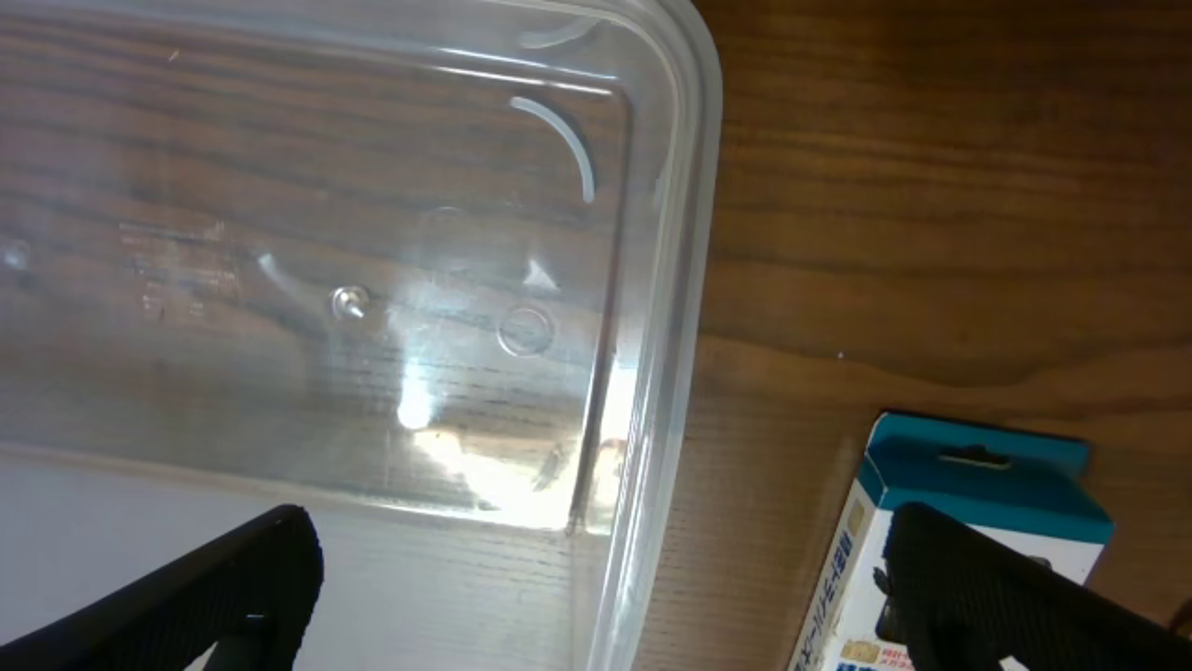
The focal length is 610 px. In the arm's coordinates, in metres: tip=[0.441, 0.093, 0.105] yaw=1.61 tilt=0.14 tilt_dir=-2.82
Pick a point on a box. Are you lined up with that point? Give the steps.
Box: at (995, 476)
Spot straight below the gripper: (605, 338)
Gap right in the image ~ 0.134 m
Gap up in the image ~ -0.044 m
Image right, in the arm's axes = (cos(yaw), sin(yaw)) = (cos(1.61), sin(1.61)) = (-0.039, 0.999)
Image up, in the arm's axes = (-sin(yaw), cos(yaw)) = (-0.999, -0.039)
Move = gap right * image right + gap up * image up = 0.134 * (-0.039, 0.999) + (-0.044) * (-0.999, -0.039) = (0.039, 0.136) m
New position = tip + move = (0.441, 0.093) + (0.039, 0.136) = (0.480, 0.229) m
Length of the move = sqrt(0.039**2 + 0.136**2) = 0.141 m
Lined up (within 0.02 m)? 0.141 >= 0.02, so no
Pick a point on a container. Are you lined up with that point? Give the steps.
Container: at (358, 198)
Spot straight below the gripper: (605, 338)
Gap right in the image ~ -0.080 m
Gap up in the image ~ 0.045 m
Image right, in the arm's axes = (cos(yaw), sin(yaw)) = (cos(1.61), sin(1.61)) = (-0.039, 0.999)
Image up, in the arm's axes = (-sin(yaw), cos(yaw)) = (-0.999, -0.039)
Move = gap right * image right + gap up * image up = -0.080 * (-0.039, 0.999) + 0.045 * (-0.999, -0.039) = (-0.042, -0.082) m
New position = tip + move = (0.441, 0.093) + (-0.042, -0.082) = (0.399, 0.011) m
Length of the move = sqrt((-0.042)**2 + (-0.082)**2) = 0.092 m
Lined up (within 0.02 m)? 0.092 >= 0.02, so no
